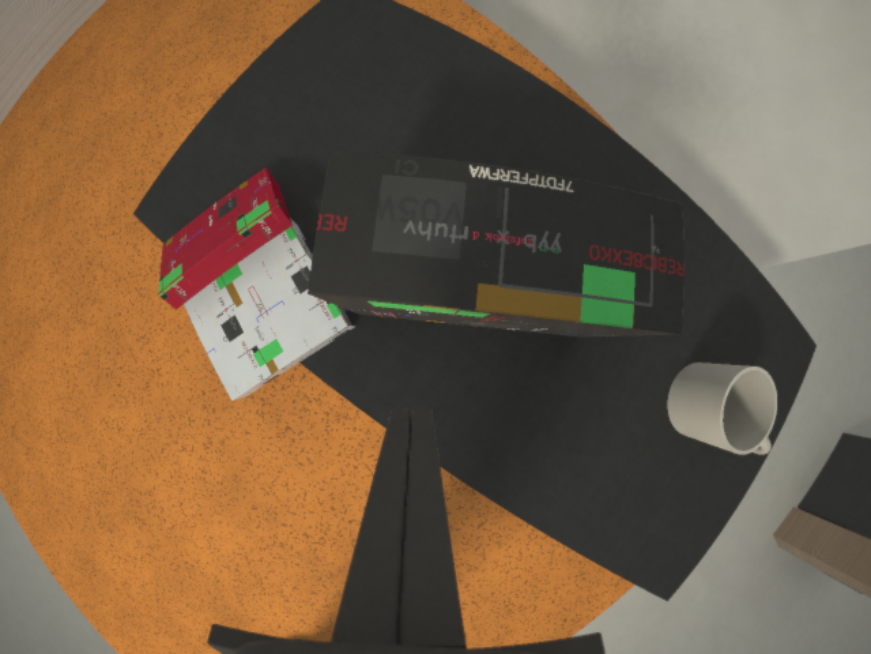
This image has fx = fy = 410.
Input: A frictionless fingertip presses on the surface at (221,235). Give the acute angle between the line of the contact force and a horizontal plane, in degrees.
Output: 56°
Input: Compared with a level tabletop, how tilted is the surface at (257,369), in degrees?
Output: 0°
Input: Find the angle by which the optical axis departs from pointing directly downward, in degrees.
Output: 2°
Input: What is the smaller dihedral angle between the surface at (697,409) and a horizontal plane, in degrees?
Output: 90°
